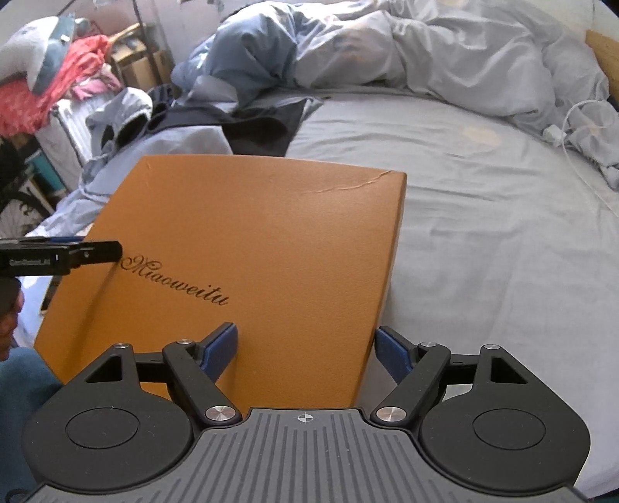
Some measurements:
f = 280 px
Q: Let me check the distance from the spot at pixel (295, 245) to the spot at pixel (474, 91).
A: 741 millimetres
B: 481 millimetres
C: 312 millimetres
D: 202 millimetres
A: A: 741 millimetres
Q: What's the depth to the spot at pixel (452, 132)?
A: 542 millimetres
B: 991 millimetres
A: A: 542 millimetres
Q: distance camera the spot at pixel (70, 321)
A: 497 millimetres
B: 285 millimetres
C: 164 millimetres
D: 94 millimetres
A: C: 164 millimetres
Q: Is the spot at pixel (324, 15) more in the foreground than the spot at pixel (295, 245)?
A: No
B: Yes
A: A: No
